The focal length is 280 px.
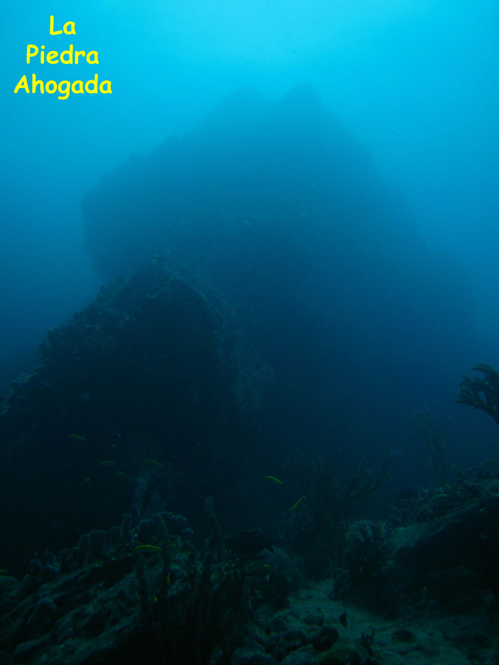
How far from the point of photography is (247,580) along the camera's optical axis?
2.06 metres

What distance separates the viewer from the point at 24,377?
260 inches

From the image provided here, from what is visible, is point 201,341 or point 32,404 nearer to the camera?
point 32,404

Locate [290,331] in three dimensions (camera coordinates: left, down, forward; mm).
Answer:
(-1766, -50, 12000)

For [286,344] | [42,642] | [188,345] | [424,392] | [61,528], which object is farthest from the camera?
[424,392]

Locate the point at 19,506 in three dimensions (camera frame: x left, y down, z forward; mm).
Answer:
(4168, 3150, 5008)

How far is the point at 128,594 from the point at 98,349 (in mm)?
5339

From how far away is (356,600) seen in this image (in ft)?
10.5

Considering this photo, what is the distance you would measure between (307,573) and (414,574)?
2.32 meters

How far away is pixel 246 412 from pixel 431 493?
472 centimetres

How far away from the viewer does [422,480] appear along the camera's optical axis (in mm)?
11797

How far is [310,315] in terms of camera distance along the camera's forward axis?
40.5 feet

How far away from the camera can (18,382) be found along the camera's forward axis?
6.07 metres

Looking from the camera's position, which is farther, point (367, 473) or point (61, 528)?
point (367, 473)

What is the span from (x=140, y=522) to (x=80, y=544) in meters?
0.66

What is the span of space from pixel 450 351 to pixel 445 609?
59.2 ft

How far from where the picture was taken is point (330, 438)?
11227mm

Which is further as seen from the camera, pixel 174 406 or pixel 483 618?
pixel 174 406

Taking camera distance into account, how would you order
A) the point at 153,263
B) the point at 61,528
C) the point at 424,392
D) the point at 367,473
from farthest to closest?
the point at 424,392 → the point at 153,263 → the point at 367,473 → the point at 61,528

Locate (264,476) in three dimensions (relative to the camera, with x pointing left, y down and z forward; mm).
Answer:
(-470, 4496, 8656)

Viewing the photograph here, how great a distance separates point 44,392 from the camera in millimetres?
5840

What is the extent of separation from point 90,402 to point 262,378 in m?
5.61

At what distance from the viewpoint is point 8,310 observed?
83.9 feet
